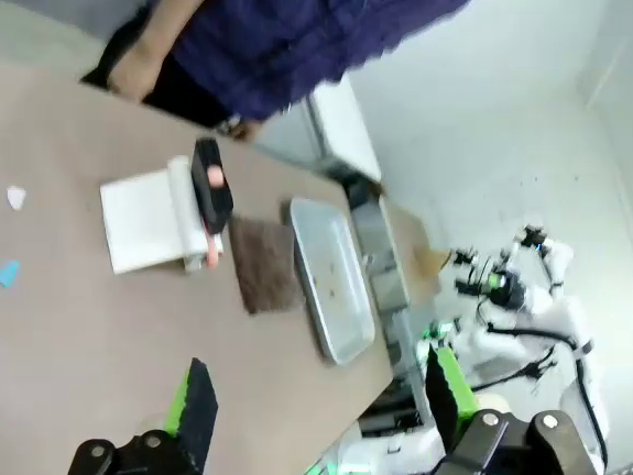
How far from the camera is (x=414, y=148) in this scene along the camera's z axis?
4.03 m

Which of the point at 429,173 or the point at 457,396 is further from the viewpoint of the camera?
the point at 429,173

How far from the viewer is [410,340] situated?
2.10 m

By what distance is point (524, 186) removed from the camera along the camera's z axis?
3.48 m

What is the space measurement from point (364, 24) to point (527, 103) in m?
3.67

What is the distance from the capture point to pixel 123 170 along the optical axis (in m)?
0.46

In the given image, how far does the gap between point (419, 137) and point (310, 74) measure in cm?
355.0

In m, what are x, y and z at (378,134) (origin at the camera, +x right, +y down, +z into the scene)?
(0.621, -1.050, 3.915)

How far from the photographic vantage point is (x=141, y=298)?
430mm

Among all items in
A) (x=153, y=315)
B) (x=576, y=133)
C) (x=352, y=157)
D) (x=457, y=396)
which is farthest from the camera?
(x=576, y=133)

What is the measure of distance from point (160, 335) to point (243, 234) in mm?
249

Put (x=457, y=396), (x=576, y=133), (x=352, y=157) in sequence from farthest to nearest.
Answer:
(x=576, y=133), (x=352, y=157), (x=457, y=396)

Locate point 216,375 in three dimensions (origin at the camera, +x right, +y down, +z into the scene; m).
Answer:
(-0.134, 0.182, 0.495)

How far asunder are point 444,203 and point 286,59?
3.45m

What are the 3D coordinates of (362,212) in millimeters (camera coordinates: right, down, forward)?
(499, -271, 4270)

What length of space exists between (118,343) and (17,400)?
137mm

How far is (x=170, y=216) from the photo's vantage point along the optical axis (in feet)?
1.40

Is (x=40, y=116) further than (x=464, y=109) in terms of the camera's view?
No

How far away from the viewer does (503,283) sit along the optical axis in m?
0.81

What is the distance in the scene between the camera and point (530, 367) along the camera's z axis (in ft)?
7.44

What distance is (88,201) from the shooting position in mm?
398

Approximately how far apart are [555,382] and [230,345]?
355.9 centimetres
